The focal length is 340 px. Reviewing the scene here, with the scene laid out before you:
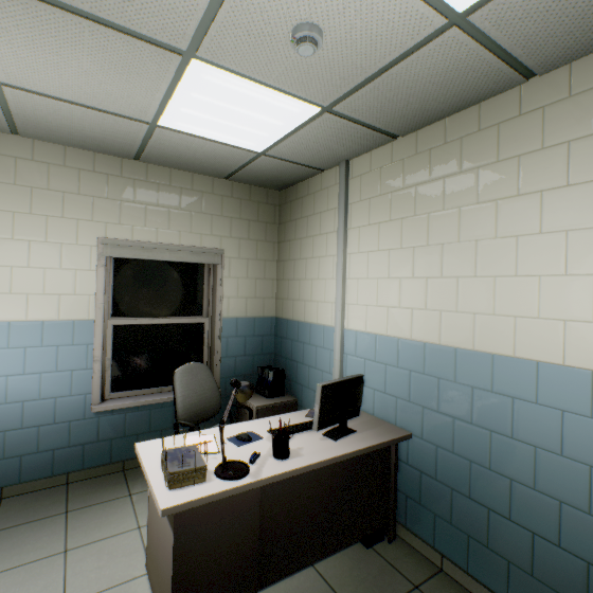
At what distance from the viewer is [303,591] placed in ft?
7.50

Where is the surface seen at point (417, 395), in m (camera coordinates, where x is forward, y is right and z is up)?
(2.72, 0.95, -0.77)

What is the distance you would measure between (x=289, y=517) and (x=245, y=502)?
1.33 feet

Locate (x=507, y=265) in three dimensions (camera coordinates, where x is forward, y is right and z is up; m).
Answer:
(2.18, 1.33, 0.20)

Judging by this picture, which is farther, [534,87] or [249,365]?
[249,365]

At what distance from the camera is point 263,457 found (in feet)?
7.31

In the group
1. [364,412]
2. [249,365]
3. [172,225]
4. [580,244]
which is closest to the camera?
[580,244]

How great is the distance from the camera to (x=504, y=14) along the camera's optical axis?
1.57m

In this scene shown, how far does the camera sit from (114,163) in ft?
11.3

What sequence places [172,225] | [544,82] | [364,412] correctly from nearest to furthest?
1. [544,82]
2. [364,412]
3. [172,225]

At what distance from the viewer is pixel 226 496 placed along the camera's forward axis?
1870 millimetres

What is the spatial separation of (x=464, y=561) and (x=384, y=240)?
94.6 inches

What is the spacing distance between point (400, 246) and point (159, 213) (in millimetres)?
2592

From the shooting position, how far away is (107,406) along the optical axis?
340 cm

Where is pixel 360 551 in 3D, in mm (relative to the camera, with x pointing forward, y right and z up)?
(2661, 482, -1932)

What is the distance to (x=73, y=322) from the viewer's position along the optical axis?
10.8 ft

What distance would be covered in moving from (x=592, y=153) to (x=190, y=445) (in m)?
2.84

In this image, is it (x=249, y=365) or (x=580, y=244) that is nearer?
(x=580, y=244)

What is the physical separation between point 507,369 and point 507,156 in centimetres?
135

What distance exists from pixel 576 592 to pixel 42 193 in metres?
4.81

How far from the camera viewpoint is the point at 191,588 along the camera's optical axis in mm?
1838

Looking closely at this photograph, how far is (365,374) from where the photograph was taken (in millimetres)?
3185

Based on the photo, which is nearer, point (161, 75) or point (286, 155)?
point (161, 75)
